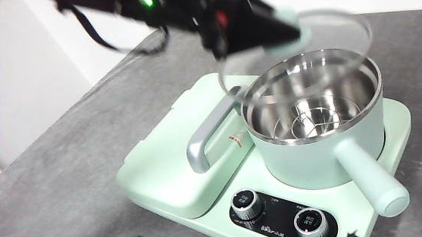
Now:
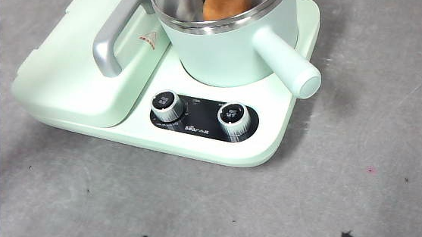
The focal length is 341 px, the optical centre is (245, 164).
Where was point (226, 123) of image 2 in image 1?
[303, 231]
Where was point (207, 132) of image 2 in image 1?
[282, 235]
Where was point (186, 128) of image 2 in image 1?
[262, 228]
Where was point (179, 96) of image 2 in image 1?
[258, 194]
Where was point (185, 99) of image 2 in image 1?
[264, 197]
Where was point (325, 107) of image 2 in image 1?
[416, 217]
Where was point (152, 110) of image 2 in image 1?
[232, 207]
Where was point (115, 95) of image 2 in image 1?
[201, 190]
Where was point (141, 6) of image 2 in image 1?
[233, 109]
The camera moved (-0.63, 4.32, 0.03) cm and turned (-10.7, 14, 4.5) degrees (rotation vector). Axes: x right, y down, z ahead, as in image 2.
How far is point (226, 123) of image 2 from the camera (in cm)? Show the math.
Match in image 1: (303, 231)
Lens distortion: small
With the camera's turn undone = (303, 231) rotated by (10.7, -14, -4.5) degrees = (221, 164)
Shift in y = 164 - 123 = 41 px
Pixels from centre = 164 - 164 = 0 px
Depth = (focal length × move down - pixels from centre × move ahead) / shift = (341 × 4.32 - 0 × 0.03) / 41 = (1473.12 - 0) / 41 = 1473.12 / 41 = 35.9 cm
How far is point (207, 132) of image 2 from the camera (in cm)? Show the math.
Match in image 1: (282, 235)
Lens distortion: small
With the camera's turn undone = (282, 235) rotated by (10.7, -14, -4.5) degrees = (201, 170)
Shift in y = 170 - 132 = 38 px
Pixels from centre = 170 - 164 = 6 px
Depth = (focal length × move down - pixels from centre × move ahead) / shift = (341 × 4.32 - 6 × 0.03) / 38 = (1473.12 - 0.18) / 38 = 1472.94 / 38 = 38.8 cm
